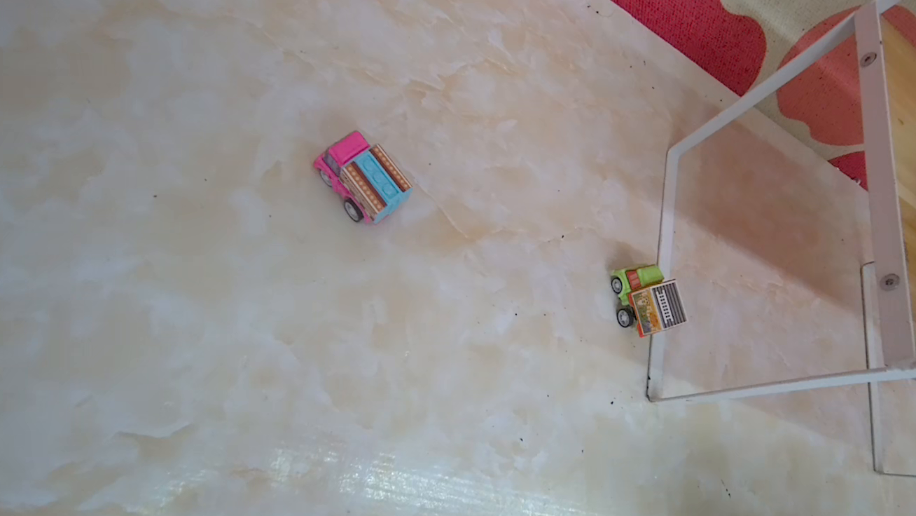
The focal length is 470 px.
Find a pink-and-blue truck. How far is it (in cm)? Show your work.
Location: (357, 167)
Edge pixels: (336, 143), (390, 213)
Size in the image = √((390 - 336)² + (213 - 143)²) = 88 px
Real size ≈ 4.5 cm
Distance = focal length × real size / size in the image = 470 × 4.5 / 88 = 24.0 cm
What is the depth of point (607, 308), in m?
0.337
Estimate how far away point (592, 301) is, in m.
0.333
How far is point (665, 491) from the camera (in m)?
0.324
